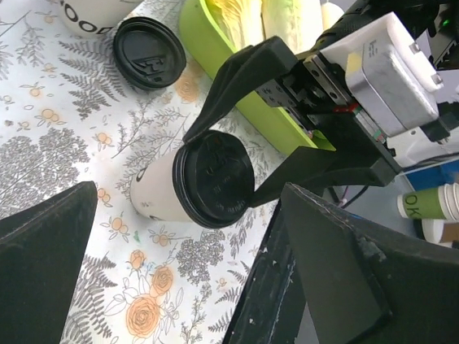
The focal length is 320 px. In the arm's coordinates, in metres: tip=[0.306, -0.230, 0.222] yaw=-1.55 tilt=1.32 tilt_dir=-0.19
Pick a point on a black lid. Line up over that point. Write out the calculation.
Black lid: at (148, 51)
Going straight down, the gripper lands at: (57, 231)
Error right in the picture ≈ 0.070 m
Error up in the picture ≈ 0.220 m
Picture right, in the arm's axes = (cos(yaw), sin(yaw)) = (cos(-1.55), sin(-1.55)) = (0.021, -1.000)
Picture up, in the arm's axes = (-sin(yaw), cos(yaw)) = (1.000, 0.021)
Move = error right × picture right + error up × picture up = 0.070 × (0.021, -1.000) + 0.220 × (1.000, 0.021) = (0.221, -0.065) m
New position = tip + move = (0.306, -0.230) + (0.221, -0.065) = (0.527, -0.295) m
Distance to move = √(0.221² + (-0.065)²) = 0.230 m
Lined up before the move (within 0.02 m)? 0.230 ≥ 0.02, so no
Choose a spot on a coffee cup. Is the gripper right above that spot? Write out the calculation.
Coffee cup: at (201, 183)
Going straight down, the gripper lands at: (57, 231)
Error right in the picture ≈ 0.077 m
Error up in the picture ≈ 0.033 m
Picture right, in the arm's axes = (cos(yaw), sin(yaw)) = (cos(-1.55), sin(-1.55)) = (0.021, -1.000)
Picture up, in the arm's axes = (-sin(yaw), cos(yaw)) = (1.000, 0.021)
Move = error right × picture right + error up × picture up = 0.077 × (0.021, -1.000) + 0.033 × (1.000, 0.021) = (0.035, -0.076) m
New position = tip + move = (0.306, -0.230) + (0.035, -0.076) = (0.341, -0.306) m
Distance to move = √(0.035² + (-0.076)²) = 0.084 m
Lined up (within 0.02 m)? 0.084 ≥ 0.02, so no
